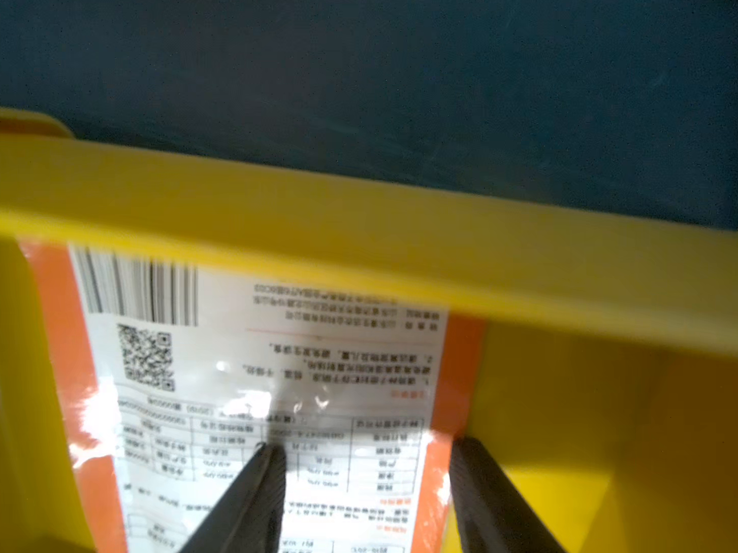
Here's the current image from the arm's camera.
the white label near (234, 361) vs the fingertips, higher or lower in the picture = higher
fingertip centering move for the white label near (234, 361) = 38 millimeters left and 28 millimeters up
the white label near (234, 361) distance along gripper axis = 10 millimeters
